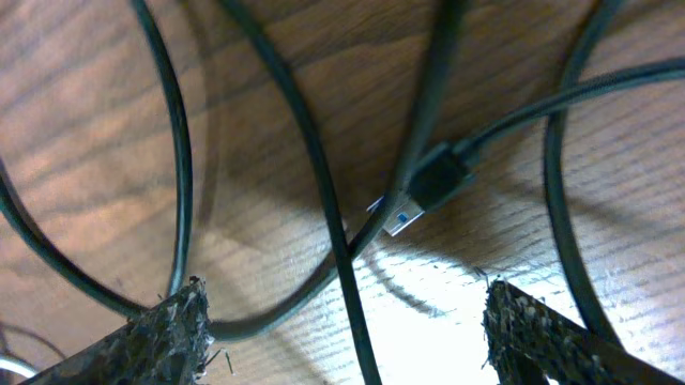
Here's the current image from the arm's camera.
> How do point column 56, row 62 and point column 563, row 165 compare, which is closer to the camera?
point column 563, row 165
> Is the camera closer to point column 597, row 140 than to point column 202, row 252?
yep
> Could you check if point column 221, row 234 is closer to the camera than 190mm?
yep
> How far is it from point column 597, row 140 over to point column 202, row 252 (mm)?
130mm
> What depth does the camera see point column 533, row 262 at (mm)?
104mm
> I want to know how far point column 485, row 262 is from the camera. (in mm)
108mm
> I'd like to know the distance between point column 221, row 234 and point column 56, row 62. (in mm)
84mm
> Roughly how far is point column 485, row 262 from point column 563, row 165 in the actual scene (mm)?
36mm
